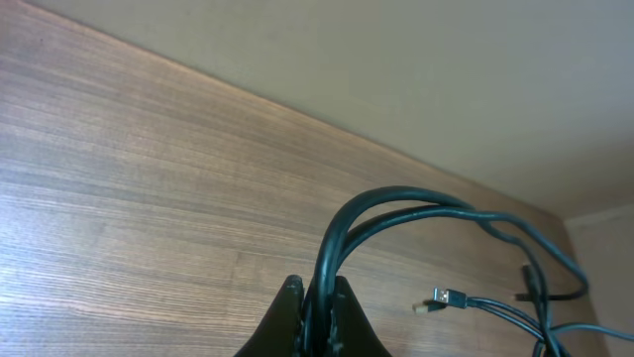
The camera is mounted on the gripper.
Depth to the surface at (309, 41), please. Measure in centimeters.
About 47.7 cm from the camera.
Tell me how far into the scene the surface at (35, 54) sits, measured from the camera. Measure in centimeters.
41.9 cm, roughly.
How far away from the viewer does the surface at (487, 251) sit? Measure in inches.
The depth is 28.2 in.
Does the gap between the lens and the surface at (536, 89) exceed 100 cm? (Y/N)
N
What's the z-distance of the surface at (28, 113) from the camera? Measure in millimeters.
Depth: 387 mm.
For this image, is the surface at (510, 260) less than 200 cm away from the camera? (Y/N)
Y
